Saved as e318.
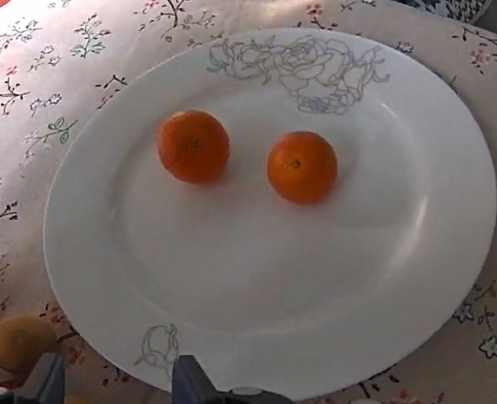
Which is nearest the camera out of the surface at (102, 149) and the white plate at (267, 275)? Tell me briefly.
The white plate at (267, 275), I think.
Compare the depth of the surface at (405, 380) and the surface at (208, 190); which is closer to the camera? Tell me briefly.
The nearer one is the surface at (405, 380).
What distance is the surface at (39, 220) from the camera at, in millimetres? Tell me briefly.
Close to 264 millimetres.
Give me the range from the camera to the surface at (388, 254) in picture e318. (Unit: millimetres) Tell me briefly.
Close to 211 millimetres.
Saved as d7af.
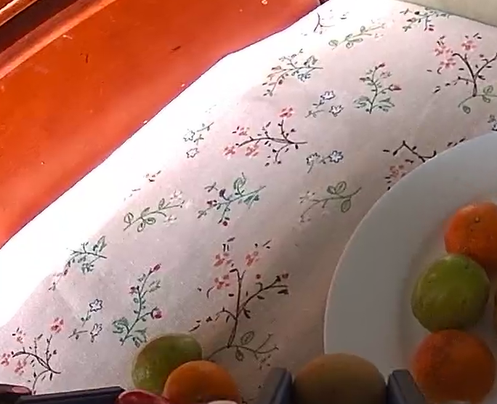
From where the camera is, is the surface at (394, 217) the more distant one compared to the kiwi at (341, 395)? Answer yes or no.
yes
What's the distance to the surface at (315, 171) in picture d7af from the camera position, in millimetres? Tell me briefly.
It's 312 millimetres away.
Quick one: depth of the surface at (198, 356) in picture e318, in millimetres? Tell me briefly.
Estimated at 191 millimetres.
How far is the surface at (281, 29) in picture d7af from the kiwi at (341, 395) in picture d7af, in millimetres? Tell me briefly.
The distance is about 395 millimetres.
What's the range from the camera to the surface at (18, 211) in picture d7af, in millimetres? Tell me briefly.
Approximately 408 millimetres.
